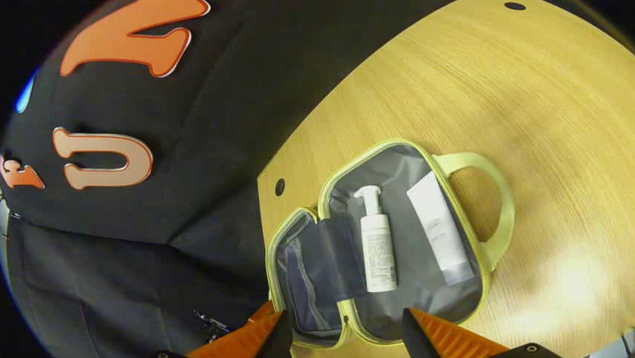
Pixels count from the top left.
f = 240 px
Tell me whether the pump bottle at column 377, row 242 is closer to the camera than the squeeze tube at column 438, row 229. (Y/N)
N.
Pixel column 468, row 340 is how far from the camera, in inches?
About 3 inches.
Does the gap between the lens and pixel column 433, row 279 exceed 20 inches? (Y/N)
N.
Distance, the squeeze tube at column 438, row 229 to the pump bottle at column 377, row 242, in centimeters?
About 10 centimeters.
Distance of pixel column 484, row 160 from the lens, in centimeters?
About 23 centimeters.
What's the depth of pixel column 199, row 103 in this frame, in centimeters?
About 43 centimeters.
